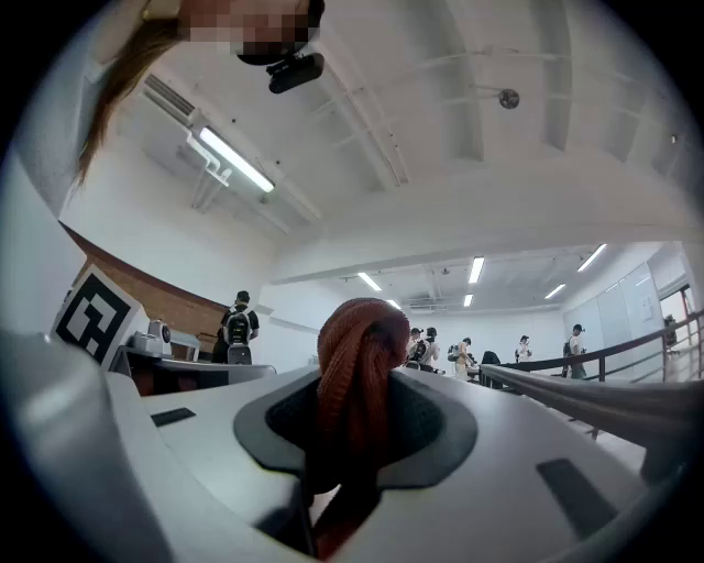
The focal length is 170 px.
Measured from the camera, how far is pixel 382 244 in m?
2.20

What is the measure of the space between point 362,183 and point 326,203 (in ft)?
2.80

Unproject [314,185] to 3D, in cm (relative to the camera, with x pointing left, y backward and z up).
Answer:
(71.1, -263.2, 173.7)

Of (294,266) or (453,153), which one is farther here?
(294,266)

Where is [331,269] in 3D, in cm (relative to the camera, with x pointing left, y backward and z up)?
(35.8, -257.1, 22.5)

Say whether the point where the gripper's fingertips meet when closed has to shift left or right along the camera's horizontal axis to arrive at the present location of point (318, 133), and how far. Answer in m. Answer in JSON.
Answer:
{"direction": "left", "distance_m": 0.486}

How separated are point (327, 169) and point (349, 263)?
5.127 ft

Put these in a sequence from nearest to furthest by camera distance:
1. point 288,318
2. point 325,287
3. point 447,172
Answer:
point 447,172 → point 288,318 → point 325,287

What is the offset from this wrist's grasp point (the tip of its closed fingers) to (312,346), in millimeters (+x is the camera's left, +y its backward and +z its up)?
(1260, -4716, -1846)

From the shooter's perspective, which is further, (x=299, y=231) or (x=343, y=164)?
(x=299, y=231)

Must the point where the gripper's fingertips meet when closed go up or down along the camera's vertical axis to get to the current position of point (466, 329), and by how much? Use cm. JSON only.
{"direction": "down", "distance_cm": 163.7}

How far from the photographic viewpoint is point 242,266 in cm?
337.4

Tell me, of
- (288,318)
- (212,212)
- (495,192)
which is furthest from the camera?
(288,318)

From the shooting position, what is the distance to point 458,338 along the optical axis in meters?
5.58

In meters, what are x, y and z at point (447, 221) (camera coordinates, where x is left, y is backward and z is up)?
(-1.122, -1.812, 0.765)

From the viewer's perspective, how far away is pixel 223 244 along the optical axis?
10.023 ft

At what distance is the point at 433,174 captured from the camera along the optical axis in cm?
211.6

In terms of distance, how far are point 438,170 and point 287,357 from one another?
515.8 centimetres

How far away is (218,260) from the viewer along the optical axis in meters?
2.94

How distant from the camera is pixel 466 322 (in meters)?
5.60

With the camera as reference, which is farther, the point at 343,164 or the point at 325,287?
the point at 325,287

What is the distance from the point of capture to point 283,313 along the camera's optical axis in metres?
4.10

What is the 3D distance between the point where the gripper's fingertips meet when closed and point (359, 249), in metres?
2.35

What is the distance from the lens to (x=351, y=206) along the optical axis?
2861 millimetres

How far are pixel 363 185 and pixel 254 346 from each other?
4027mm

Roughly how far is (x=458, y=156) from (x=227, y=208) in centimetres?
457.3

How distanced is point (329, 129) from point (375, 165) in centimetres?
83.4
